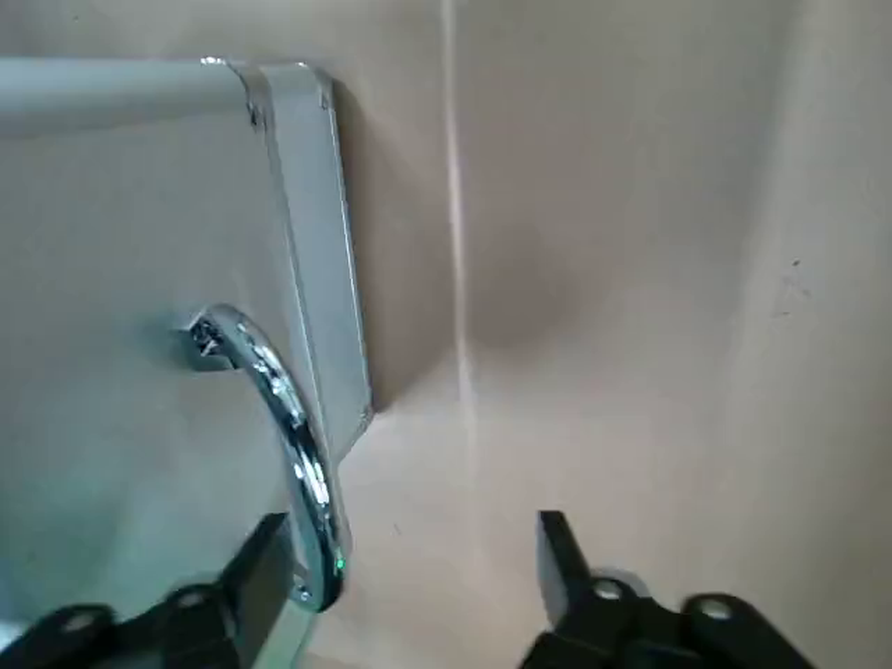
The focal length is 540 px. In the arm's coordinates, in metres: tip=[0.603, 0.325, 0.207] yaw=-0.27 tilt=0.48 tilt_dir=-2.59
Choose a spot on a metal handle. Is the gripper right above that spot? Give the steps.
Metal handle: pixel (227, 340)
Going straight down, the gripper lands at: (545, 285)
Gap right in the image ≈ -0.081 m
Gap up in the image ≈ 0.035 m, after correcting for the viewing angle (in raw pixels, the point is below the landing spot)
Image right, in the arm's axes = (cos(yaw), sin(yaw)) = (cos(-0.27), sin(-0.27)) = (0.964, -0.267)
Image up, in the arm's axes = (-sin(yaw), cos(yaw)) = (0.267, 0.964)
Move = gap right * image right + gap up * image up = -0.081 * (0.964, -0.267) + 0.035 * (0.267, 0.964) = (-0.069, 0.055) m
Goal = tip + move = (0.603, 0.325) + (-0.069, 0.055) = (0.534, 0.380) m
Length of the move = sqrt((-0.069)^2 + 0.055^2) = 0.088 m
Lined up (within 0.02 m)? 0.088 >= 0.02, so no
